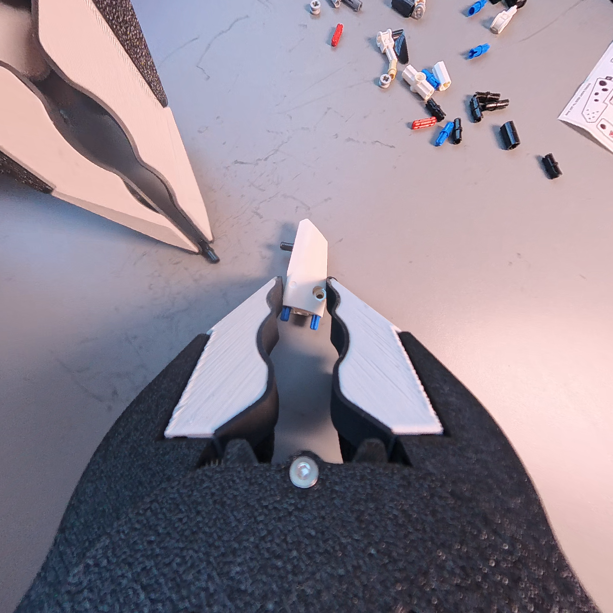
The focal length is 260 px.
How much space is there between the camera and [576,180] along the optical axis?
170 mm

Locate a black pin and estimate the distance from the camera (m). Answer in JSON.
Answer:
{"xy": [286, 246], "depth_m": 0.155}

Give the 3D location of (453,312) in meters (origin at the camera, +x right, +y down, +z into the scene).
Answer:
(0.089, 0.004, 0.156)

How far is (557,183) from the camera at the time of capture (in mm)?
169

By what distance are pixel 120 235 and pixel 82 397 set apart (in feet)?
0.316

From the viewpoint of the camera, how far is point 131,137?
113mm

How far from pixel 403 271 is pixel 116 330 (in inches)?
6.88

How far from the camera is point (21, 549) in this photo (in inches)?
5.19

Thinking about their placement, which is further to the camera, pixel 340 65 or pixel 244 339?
pixel 340 65

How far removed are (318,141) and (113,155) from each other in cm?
13.4

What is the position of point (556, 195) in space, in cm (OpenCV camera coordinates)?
(16.4, -7.3, 16.8)

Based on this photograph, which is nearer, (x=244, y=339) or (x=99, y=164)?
(x=244, y=339)

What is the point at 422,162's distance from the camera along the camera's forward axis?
0.171 metres

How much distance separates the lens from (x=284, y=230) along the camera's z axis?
16.2 centimetres

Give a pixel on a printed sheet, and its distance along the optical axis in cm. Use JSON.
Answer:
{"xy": [594, 106], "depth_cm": 17.5}

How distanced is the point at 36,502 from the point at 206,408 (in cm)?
15.4

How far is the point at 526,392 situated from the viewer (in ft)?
0.488

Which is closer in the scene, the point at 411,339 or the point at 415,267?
the point at 411,339

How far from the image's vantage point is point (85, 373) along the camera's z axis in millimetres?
147
